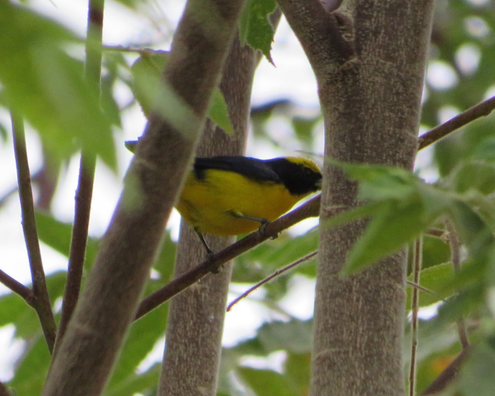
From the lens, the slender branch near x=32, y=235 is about 491 mm away.
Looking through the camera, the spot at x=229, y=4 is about 399 mm away.
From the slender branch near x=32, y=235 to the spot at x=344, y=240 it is 145 mm.
